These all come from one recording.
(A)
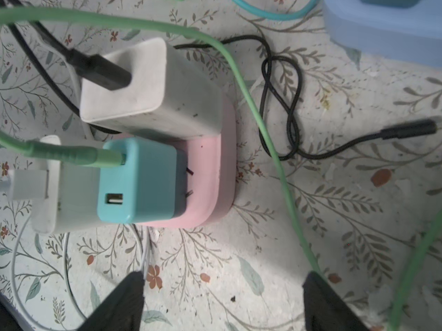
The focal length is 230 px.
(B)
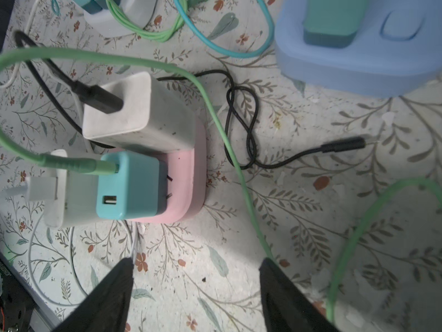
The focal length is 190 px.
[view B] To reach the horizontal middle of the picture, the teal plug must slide right.
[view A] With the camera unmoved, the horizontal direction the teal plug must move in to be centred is right.
